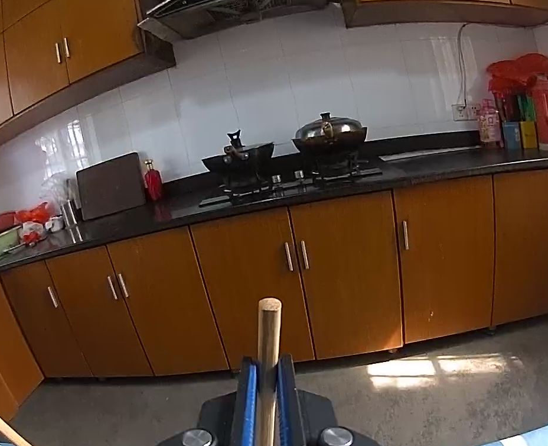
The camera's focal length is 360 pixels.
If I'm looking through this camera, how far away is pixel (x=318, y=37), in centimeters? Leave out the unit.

167.5

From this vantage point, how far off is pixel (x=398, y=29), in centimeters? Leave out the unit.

161.8

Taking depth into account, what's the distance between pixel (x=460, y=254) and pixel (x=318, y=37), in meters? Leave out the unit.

1.223

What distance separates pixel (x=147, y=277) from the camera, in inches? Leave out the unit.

56.0

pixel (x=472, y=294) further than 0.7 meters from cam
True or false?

True.

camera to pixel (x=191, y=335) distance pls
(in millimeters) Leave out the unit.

1482

